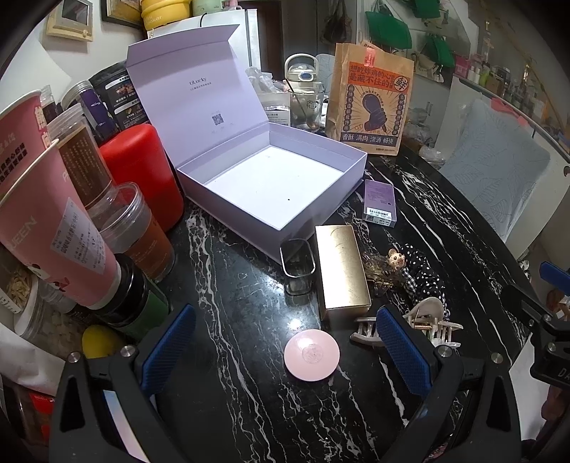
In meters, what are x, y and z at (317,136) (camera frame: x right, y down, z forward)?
(0.061, -0.190, 0.362)

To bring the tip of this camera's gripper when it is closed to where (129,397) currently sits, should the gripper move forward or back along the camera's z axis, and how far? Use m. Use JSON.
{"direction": "back", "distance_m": 0.090}

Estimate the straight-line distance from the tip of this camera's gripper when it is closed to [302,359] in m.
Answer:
0.082

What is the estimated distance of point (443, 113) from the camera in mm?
1416

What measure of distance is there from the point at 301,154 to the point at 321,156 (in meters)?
0.046

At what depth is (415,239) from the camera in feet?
0.913

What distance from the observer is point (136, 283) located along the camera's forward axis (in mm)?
167

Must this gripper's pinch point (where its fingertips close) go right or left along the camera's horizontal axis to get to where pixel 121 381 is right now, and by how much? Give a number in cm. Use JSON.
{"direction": "left", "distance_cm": 5.3}

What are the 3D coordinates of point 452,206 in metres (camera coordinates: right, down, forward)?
(0.322, -0.065, 0.323)

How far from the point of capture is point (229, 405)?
6.29 inches

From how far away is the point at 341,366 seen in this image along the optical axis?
0.183m

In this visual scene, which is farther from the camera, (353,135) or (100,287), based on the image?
(353,135)

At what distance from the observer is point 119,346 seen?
0.165 meters

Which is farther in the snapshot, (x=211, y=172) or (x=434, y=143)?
(x=434, y=143)

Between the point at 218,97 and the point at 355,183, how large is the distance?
291mm

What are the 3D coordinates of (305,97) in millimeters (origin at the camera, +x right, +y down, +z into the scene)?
(56, -371, 477)

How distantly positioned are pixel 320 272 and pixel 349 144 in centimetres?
31.6

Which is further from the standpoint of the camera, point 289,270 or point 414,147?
point 414,147

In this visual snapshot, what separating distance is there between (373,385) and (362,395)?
1.5 cm

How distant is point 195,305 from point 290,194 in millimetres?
213

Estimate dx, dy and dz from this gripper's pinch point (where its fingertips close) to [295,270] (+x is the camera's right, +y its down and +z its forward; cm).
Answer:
(1.4, 0.0, 12.4)

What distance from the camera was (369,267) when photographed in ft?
0.733

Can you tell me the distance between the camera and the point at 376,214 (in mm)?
288

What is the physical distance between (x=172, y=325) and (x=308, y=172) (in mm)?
344

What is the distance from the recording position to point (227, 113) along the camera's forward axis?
346 mm

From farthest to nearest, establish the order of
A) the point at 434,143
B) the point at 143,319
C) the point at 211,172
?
the point at 434,143 → the point at 211,172 → the point at 143,319

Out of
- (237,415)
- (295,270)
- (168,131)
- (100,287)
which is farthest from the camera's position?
(168,131)
